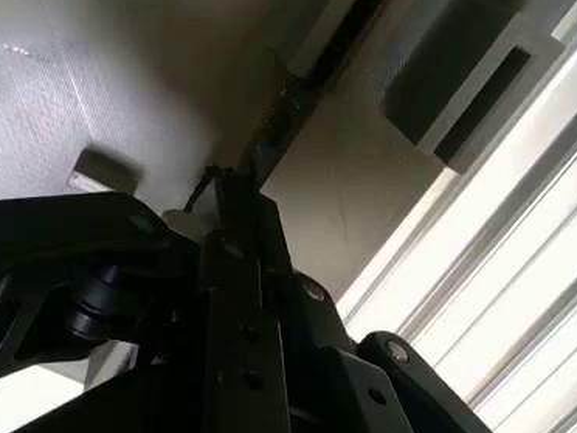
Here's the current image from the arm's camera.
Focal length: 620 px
**what's the real distance the spot at (492,294) to the spot at (425,270)
(Unit: inches) No need to be exact. Reply in plain English.**
1 inch

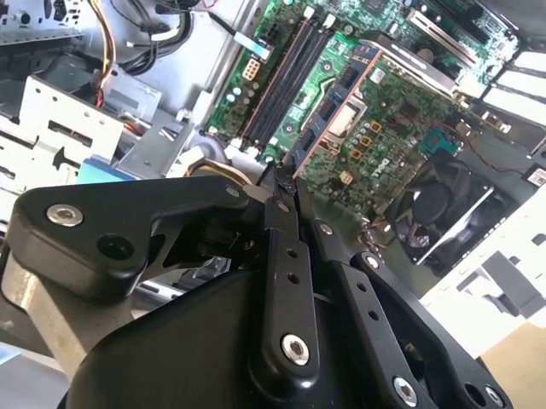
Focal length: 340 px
**what's the real distance the spot at (339,242) to the spot at (244,98)
(Unit: inches) No need to be exact. Reply in plain English.**
11 inches

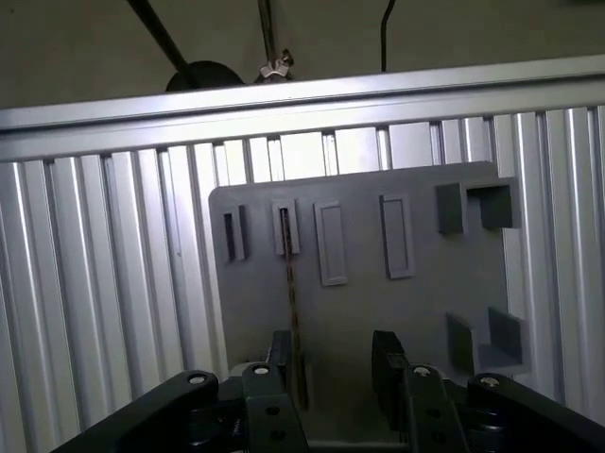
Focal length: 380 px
**what's the real distance the spot at (213,251) to the spot at (450,24)
(Unit: inches) No need to be exact. Reply in plain English.**
42 inches

